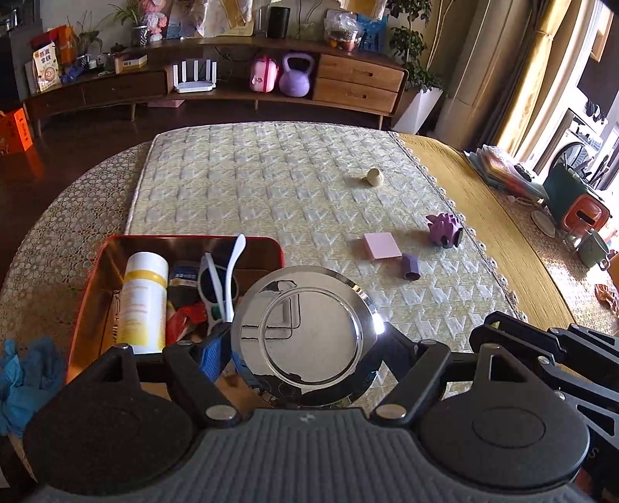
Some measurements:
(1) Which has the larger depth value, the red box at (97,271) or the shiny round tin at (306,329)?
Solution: Probably the red box.
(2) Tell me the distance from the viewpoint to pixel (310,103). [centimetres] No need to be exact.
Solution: 151 centimetres from the camera.
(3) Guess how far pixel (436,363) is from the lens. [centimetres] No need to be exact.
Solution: Estimated at 8 centimetres.
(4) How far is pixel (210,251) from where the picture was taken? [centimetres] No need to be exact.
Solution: Estimated at 28 centimetres.
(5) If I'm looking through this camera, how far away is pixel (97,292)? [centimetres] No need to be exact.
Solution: About 22 centimetres from the camera.
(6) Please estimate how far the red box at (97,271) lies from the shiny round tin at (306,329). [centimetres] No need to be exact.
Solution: Roughly 22 centimetres in a straight line.
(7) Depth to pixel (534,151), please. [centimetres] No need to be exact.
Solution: It's 140 centimetres away.
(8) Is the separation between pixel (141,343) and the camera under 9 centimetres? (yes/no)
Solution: No.
